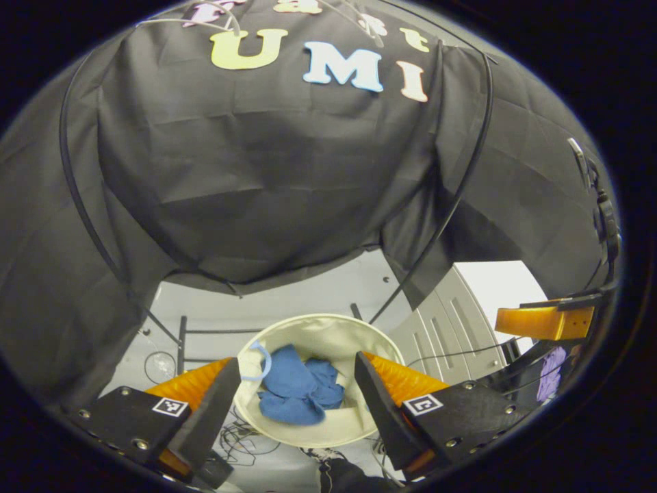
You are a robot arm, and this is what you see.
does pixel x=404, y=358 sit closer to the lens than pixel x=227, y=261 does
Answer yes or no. yes
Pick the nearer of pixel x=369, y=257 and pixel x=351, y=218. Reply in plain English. Comparing pixel x=369, y=257 and pixel x=351, y=218, the smaller distance from the camera belongs to pixel x=351, y=218.
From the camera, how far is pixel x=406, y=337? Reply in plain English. From the lens, pixel x=406, y=337 is about 70.5 centimeters away.
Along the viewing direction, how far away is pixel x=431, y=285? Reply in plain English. The range from the camera to pixel x=431, y=285 is 122.1 centimeters.
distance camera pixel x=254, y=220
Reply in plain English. Along the camera's viewing axis, pixel x=254, y=220 is 87.5 centimeters out.
